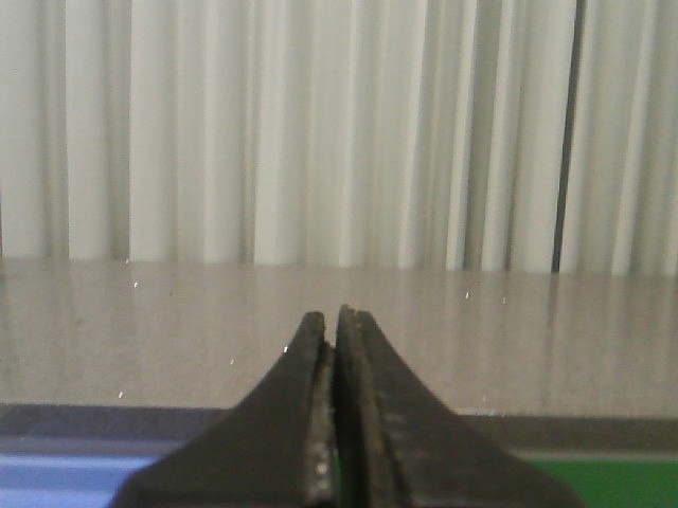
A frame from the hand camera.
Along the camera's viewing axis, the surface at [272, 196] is 116.6 cm out.
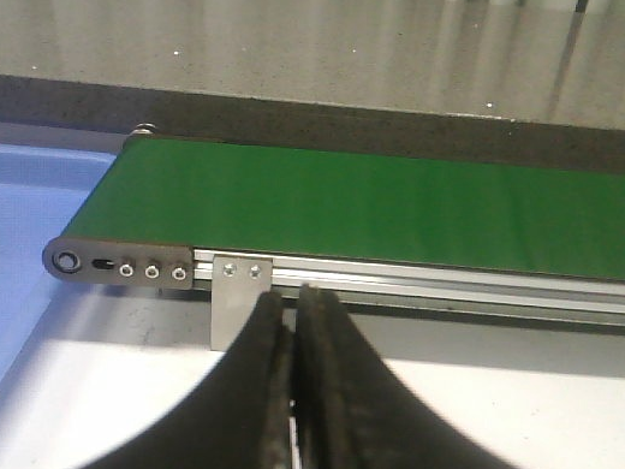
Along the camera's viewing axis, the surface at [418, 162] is 45.3 cm out.
